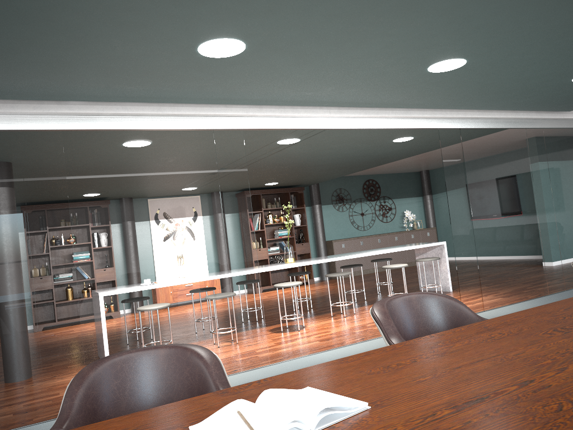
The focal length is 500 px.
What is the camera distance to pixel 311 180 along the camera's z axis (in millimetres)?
9457

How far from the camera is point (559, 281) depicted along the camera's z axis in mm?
5335

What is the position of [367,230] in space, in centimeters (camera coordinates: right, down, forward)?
(188, 37, 1144)

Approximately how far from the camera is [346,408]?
2.94 ft

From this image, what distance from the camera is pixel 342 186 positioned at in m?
11.2

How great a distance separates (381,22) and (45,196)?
7.39ft

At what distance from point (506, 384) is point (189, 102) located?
9.68 ft

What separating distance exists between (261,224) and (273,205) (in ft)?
1.55

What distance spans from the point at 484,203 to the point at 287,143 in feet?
6.85

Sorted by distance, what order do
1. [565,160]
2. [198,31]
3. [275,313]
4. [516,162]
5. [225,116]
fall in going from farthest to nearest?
[275,313] > [565,160] > [516,162] > [225,116] > [198,31]

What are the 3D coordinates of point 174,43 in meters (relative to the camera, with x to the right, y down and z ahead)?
(-0.55, -0.84, 2.43)

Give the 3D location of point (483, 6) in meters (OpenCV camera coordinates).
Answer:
(0.96, -1.02, 2.42)

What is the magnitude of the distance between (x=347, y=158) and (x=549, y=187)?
8.83 feet

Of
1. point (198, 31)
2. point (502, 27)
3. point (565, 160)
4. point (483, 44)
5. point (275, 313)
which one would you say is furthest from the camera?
point (275, 313)

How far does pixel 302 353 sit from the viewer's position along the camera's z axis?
435 cm

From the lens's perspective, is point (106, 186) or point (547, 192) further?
point (547, 192)

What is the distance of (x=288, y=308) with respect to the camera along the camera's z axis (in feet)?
23.2

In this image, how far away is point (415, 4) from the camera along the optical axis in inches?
90.9

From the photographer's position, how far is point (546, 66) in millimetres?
3590

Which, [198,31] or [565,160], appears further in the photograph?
[565,160]

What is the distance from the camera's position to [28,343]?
9.83 ft

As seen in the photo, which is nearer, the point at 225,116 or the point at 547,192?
the point at 225,116

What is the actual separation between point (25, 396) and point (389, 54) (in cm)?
297
